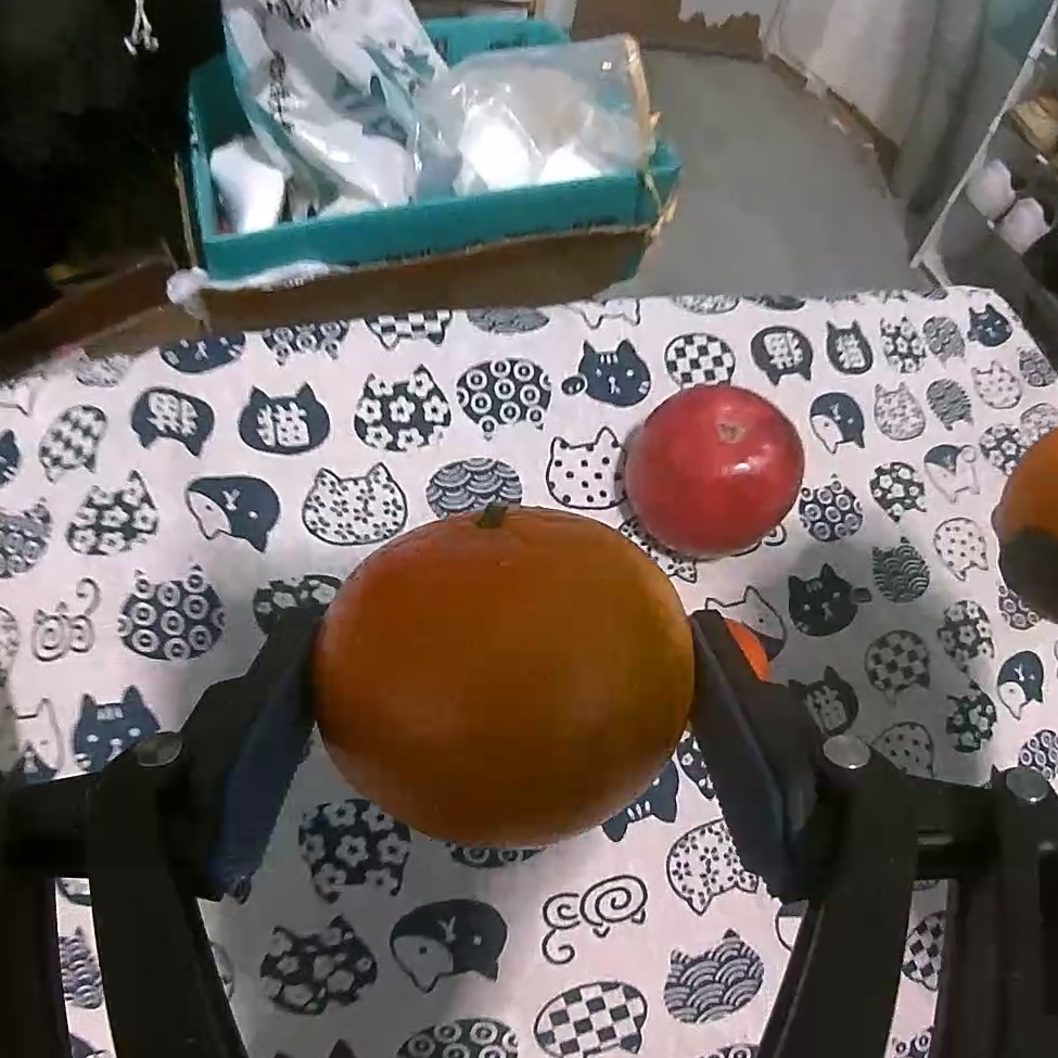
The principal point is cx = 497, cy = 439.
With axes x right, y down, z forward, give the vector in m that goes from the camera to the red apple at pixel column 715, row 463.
0.082, 0.007, 0.242
